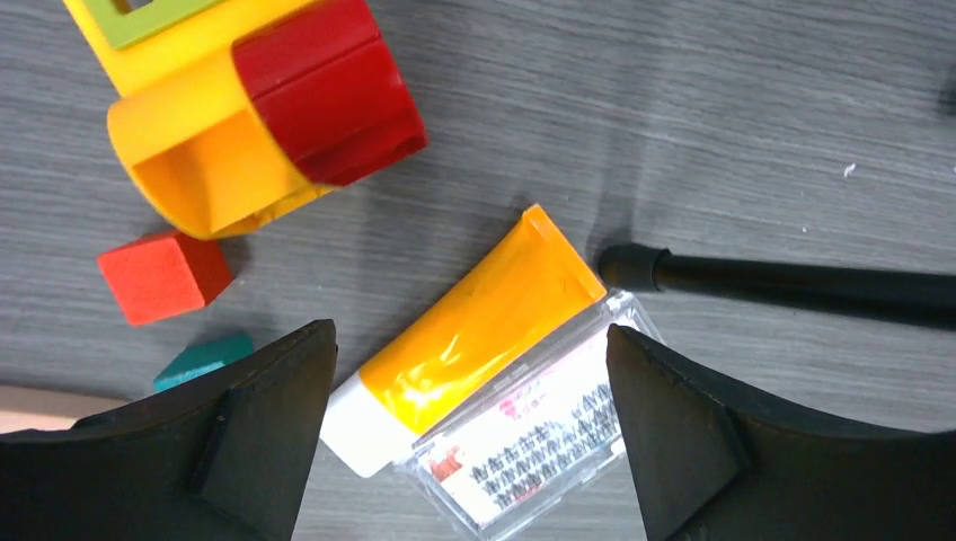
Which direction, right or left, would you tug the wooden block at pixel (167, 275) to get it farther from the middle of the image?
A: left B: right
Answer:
A
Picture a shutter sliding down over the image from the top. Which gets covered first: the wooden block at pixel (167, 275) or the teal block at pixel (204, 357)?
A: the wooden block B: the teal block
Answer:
A
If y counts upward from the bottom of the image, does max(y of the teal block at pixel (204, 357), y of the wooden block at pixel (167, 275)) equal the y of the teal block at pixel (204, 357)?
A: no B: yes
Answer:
A
